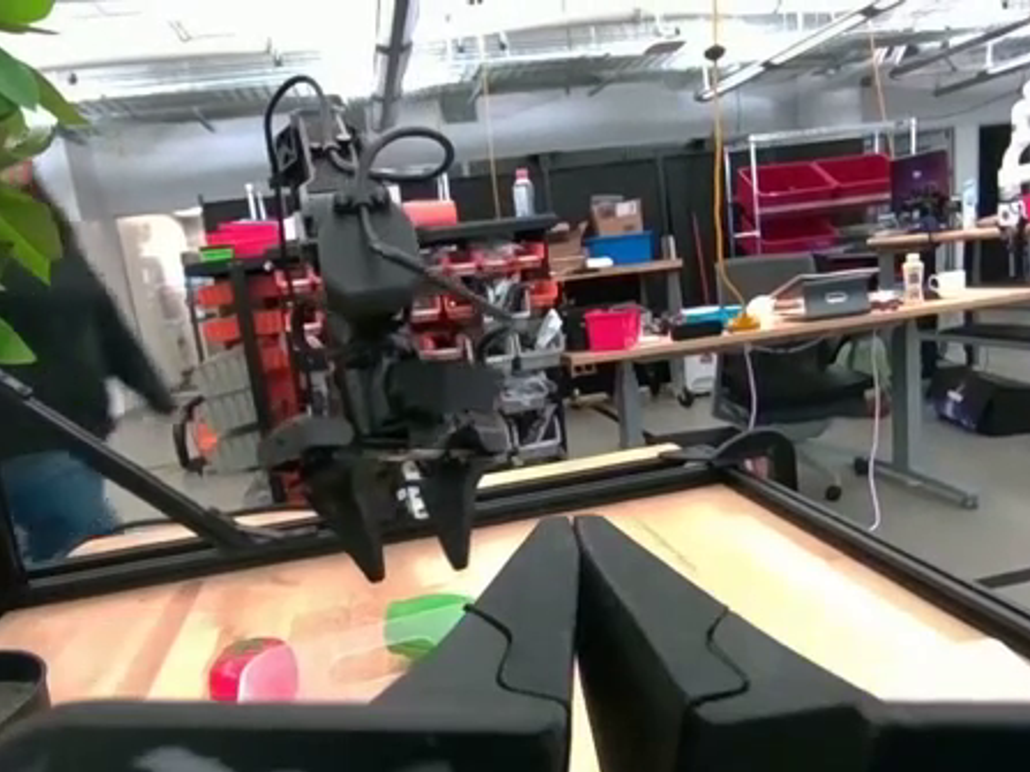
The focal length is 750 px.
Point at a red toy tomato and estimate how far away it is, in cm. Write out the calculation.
Location: (254, 667)
Opposite edges: (210, 670), (296, 670)
Span in the image = 296 − 210 = 86 px
True span ≈ 5.1 cm
Distance = focal length × true span ÷ span in the image = 750 × 5.1 ÷ 86 = 44.5 cm
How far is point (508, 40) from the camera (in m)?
4.711
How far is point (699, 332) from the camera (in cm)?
263.9
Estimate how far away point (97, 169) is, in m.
4.819
